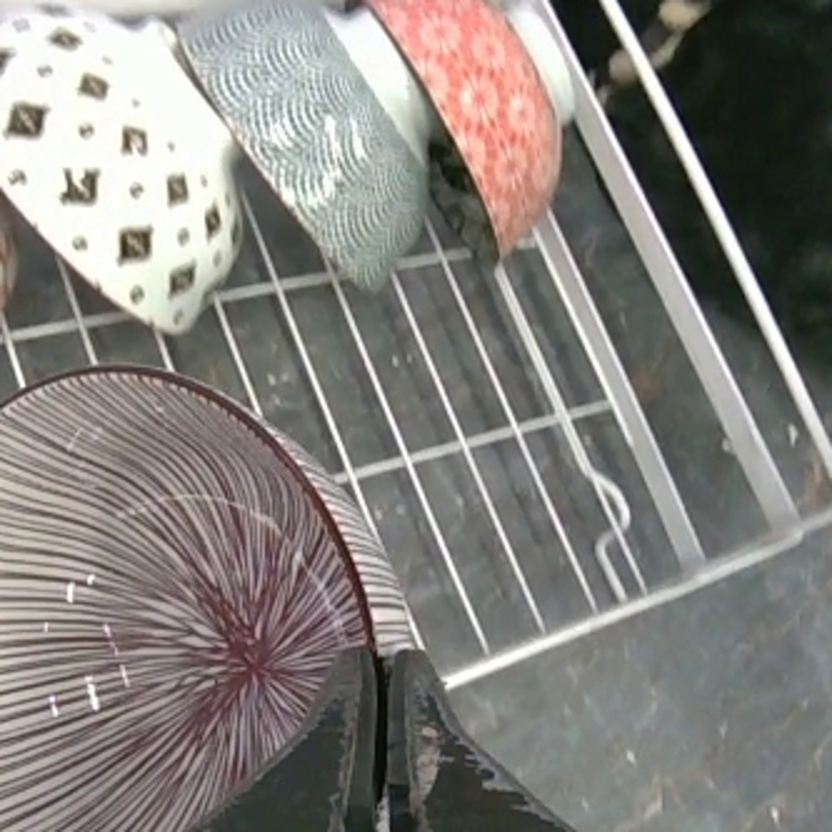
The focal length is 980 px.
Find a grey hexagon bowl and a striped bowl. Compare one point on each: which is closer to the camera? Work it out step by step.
Grey hexagon bowl: at (276, 73), depth ≈ 31.3 cm
Striped bowl: at (131, 578), depth ≈ 21.2 cm
Comparison: 21.2 < 31.3
Closer: striped bowl
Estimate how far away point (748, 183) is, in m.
0.438
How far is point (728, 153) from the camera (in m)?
0.438
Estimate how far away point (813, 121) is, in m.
0.417
